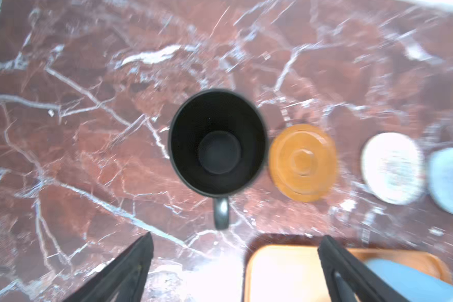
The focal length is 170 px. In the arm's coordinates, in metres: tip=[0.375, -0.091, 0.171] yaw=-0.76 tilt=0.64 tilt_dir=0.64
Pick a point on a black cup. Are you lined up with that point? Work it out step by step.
Black cup: at (218, 134)
Where the gripper would land if it went straight down: (225, 219)
Offset right in the image ≈ -0.004 m
Offset up in the image ≈ 0.093 m
Image right, in the arm's axes = (cos(yaw), sin(yaw)) = (cos(-0.76), sin(-0.76)) = (0.725, -0.689)
Image up, in the arm's axes = (-sin(yaw), cos(yaw)) = (0.689, 0.725)
Move = offset right × image right + offset up × image up = -0.004 × (0.725, -0.689) + 0.093 × (0.689, 0.725) = (0.061, 0.070) m
New position = tip + move = (0.375, -0.091) + (0.061, 0.070) = (0.436, -0.021) m
Distance to move = √(0.061² + 0.070²) = 0.093 m
Lined up (within 0.02 m)? 0.093 ≥ 0.02, so no
